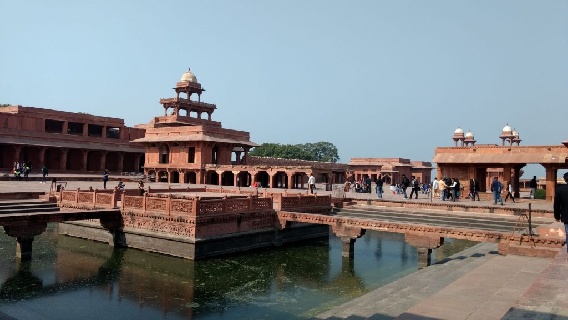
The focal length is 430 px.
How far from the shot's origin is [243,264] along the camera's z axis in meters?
13.4

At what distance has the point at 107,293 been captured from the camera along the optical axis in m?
10.3

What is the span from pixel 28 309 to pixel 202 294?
3660 millimetres

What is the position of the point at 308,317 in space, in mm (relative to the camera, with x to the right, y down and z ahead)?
(496, 3234, 8891)

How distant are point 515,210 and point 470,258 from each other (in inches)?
247

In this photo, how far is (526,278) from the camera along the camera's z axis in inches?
284

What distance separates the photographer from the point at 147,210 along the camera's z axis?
14.6 metres

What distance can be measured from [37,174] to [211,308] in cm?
2772

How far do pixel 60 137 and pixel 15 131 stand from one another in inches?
137

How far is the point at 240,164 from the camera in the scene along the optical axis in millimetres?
37875

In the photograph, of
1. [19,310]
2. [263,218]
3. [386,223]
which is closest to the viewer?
[19,310]

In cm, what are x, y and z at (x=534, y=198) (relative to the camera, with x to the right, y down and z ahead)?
(1471, 223, 2534)

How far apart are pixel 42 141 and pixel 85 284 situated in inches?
1149

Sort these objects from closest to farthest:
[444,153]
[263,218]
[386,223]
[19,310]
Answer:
[19,310] → [386,223] → [263,218] → [444,153]

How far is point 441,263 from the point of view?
11.7 m

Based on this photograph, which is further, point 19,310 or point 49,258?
point 49,258

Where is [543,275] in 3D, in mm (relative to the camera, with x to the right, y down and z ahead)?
(3552, 1573, 5910)

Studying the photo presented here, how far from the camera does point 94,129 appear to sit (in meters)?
42.9

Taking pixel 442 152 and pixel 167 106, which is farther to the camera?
pixel 167 106

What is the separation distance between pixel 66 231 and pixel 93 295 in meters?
8.28

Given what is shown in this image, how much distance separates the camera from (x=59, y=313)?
8.84 meters

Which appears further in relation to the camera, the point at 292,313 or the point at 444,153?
the point at 444,153

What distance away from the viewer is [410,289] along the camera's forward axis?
28.6 feet
